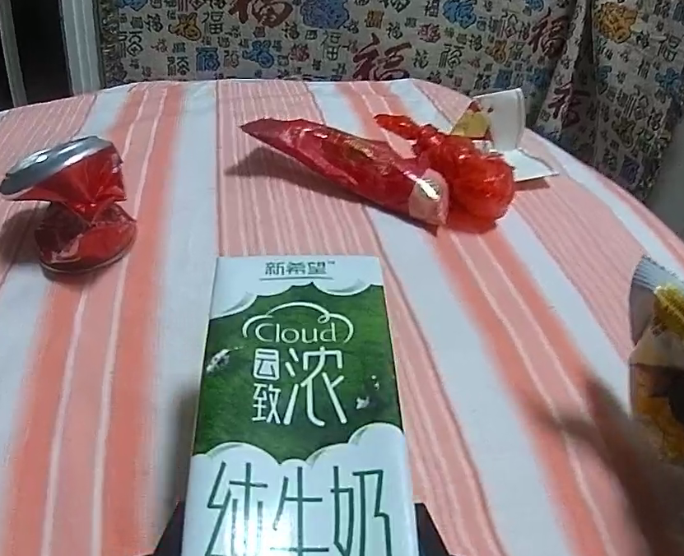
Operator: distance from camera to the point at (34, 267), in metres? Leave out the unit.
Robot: 0.220
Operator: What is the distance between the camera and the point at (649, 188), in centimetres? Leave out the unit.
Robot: 86.9
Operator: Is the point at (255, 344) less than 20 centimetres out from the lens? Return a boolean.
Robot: True
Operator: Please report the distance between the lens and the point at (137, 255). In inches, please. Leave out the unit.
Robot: 9.2
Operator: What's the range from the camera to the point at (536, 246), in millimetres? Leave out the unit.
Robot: 287
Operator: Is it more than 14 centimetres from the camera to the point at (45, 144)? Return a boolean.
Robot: True
